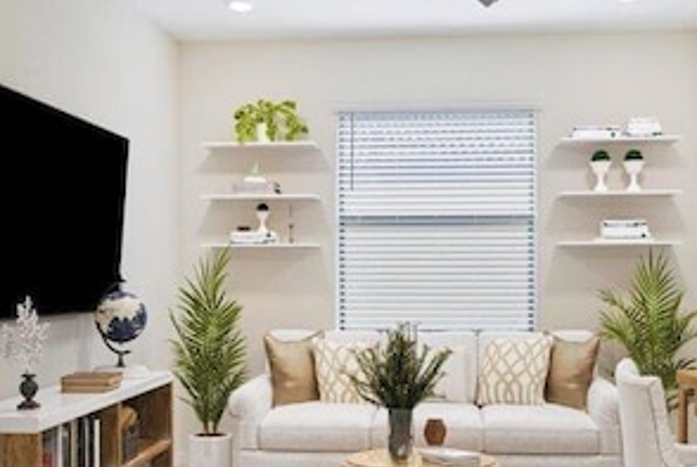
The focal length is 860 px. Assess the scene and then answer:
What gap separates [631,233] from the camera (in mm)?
5193

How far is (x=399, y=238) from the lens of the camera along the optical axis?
5663 millimetres

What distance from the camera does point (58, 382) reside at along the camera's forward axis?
401 cm

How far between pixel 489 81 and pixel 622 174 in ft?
3.43

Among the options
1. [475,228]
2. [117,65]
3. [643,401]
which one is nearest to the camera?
[643,401]

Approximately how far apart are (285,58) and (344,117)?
0.55 m

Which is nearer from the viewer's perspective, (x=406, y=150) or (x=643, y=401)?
(x=643, y=401)

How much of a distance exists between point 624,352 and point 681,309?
1.51 ft

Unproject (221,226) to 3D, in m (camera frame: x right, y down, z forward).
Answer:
(-0.84, -0.04, 5.77)

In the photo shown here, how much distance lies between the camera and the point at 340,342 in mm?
5307

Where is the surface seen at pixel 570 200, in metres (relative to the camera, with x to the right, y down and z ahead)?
(1.44, -0.21, 5.49)

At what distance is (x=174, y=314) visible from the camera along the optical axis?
5.52 metres

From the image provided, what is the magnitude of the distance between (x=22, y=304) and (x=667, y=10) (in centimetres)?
385

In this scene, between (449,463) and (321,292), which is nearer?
(449,463)

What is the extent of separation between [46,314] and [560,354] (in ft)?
9.45

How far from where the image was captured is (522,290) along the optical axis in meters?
5.53

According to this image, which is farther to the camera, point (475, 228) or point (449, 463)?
point (475, 228)

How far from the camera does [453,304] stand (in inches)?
220

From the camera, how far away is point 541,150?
18.1 feet

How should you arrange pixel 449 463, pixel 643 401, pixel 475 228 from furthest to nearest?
pixel 475 228 > pixel 449 463 > pixel 643 401

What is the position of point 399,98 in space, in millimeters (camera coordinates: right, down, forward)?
(341, -878, 5637)

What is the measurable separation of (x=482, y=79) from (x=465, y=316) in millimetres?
1548

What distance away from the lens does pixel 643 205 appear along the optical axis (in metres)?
5.42
